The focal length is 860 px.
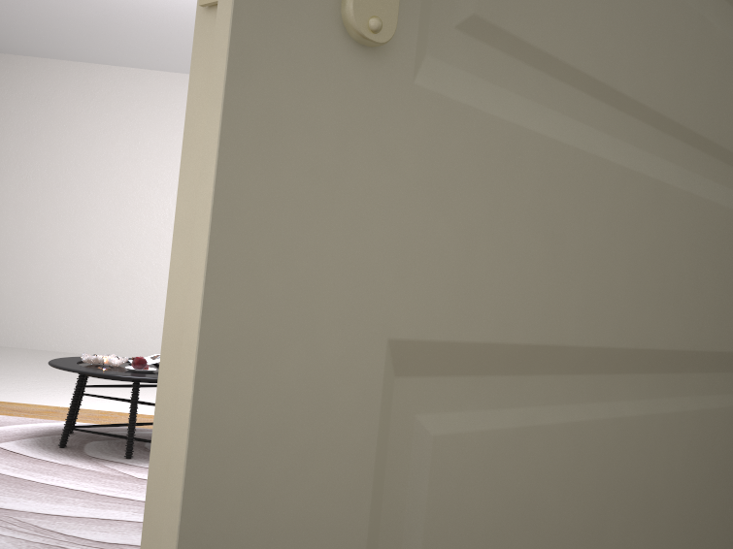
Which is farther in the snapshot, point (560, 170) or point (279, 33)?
point (560, 170)

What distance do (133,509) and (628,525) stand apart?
10.4ft

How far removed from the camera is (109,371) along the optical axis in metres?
4.45

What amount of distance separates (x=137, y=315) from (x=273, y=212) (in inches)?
376

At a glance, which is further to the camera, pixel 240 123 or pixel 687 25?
pixel 687 25

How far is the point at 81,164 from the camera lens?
31.3ft

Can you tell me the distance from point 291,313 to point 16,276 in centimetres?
991

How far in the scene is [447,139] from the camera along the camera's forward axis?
44 cm

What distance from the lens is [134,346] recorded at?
31.3 feet

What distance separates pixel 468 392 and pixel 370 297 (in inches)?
4.4

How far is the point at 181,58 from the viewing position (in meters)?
8.96

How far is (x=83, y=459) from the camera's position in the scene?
4318mm

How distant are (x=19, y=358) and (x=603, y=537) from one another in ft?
28.6

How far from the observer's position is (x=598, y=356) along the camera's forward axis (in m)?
0.58

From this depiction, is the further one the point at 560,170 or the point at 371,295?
the point at 560,170

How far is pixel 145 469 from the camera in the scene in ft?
13.8

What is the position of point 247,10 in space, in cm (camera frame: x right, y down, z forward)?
(-5, -10, 34)

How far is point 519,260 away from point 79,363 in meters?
4.64

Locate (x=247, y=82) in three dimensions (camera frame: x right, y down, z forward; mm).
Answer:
(-47, -76, 340)

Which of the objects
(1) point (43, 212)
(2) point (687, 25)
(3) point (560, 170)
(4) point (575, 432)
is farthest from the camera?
(1) point (43, 212)

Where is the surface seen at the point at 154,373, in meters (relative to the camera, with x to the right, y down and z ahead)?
(-1.14, 0.54, 4.64)

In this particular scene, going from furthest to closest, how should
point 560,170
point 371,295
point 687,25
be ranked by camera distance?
point 687,25, point 560,170, point 371,295

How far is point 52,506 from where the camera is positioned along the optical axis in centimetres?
343
